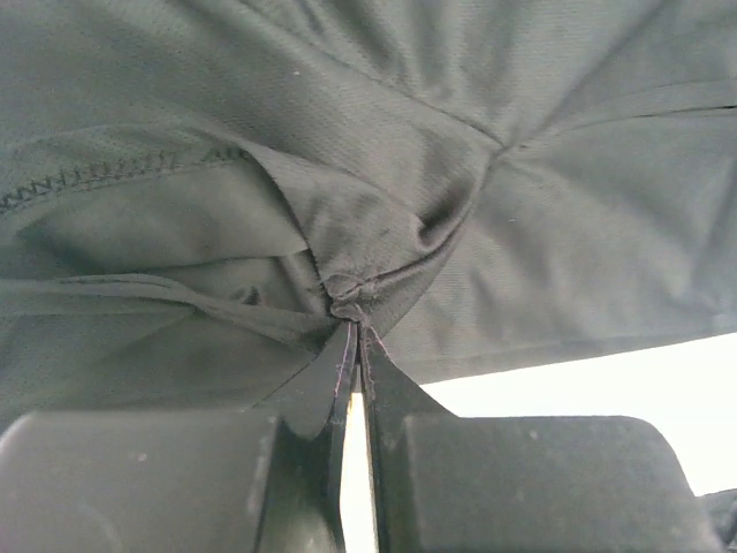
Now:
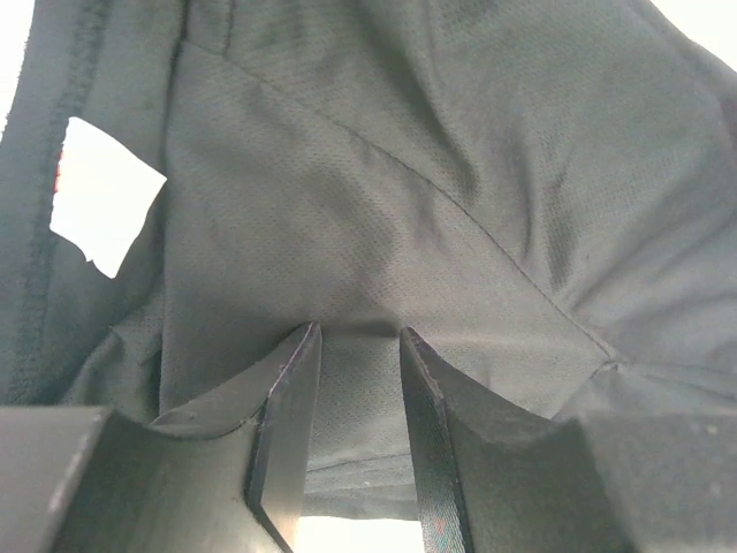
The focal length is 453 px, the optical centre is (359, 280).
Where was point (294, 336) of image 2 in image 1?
on the gripper
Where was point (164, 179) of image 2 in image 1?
moved
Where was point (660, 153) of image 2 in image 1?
out of view
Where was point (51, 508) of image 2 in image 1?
on the gripper
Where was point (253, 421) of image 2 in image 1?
on the gripper
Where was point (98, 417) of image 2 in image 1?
on the gripper
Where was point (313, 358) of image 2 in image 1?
on the gripper
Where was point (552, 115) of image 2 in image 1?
out of view
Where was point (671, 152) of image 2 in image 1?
out of view
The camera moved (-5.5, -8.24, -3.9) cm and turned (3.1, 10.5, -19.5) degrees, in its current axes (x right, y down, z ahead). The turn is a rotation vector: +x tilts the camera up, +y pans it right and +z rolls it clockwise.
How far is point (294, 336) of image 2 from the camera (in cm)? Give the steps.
Same point in image 1: it moves with the camera, so can't triangulate
Depth by eye ≈ 12.8 cm
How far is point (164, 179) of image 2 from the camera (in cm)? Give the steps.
Same point in image 1: it moved, so can't triangulate
Depth by eye ≈ 11.7 cm
